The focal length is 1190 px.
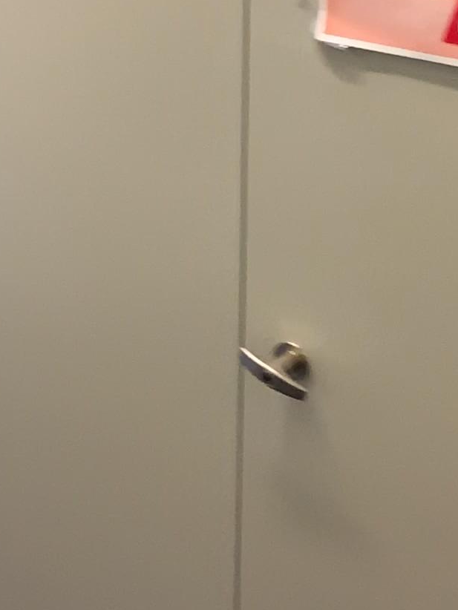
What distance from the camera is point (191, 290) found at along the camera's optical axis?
1285 millimetres

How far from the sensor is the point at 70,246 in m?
1.38

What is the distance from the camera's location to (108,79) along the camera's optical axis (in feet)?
4.09

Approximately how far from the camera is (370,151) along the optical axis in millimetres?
1085

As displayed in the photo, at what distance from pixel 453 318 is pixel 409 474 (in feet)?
0.61

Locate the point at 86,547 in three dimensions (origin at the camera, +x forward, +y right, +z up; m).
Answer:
(1.56, -0.18, -0.30)

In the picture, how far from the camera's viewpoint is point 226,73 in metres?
1.15

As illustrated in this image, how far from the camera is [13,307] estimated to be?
148cm

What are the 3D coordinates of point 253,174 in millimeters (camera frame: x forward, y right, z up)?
(1177, 24, 130)

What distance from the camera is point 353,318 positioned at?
3.84ft

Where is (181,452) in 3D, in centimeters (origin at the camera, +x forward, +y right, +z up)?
(139, -5, -17)

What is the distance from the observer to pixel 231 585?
142 cm

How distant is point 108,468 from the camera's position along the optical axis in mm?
1478
